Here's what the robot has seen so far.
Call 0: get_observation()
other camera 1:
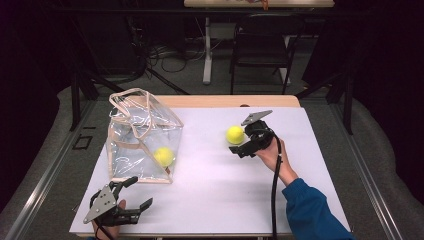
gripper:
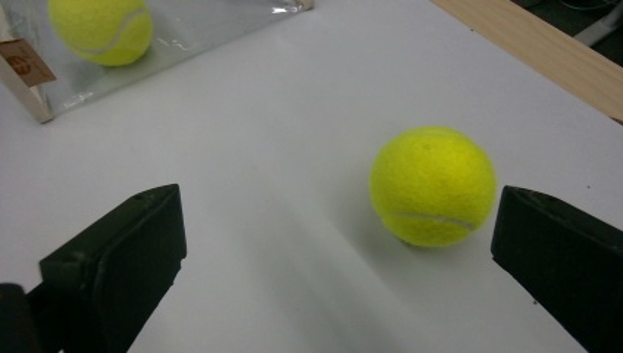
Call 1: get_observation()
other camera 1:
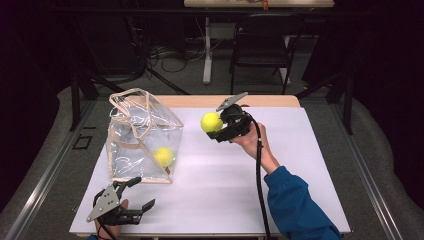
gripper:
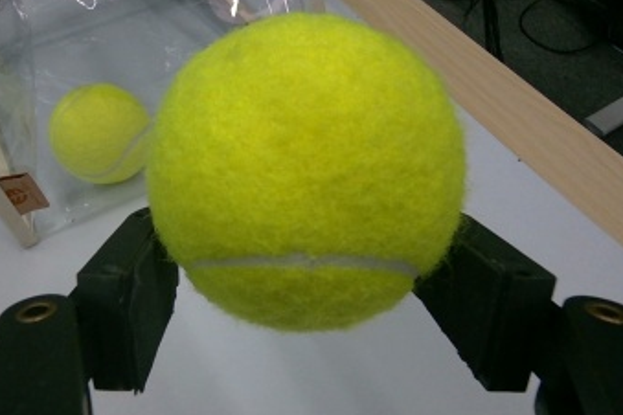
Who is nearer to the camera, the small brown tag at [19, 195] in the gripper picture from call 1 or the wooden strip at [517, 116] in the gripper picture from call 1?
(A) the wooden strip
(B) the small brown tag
(B)
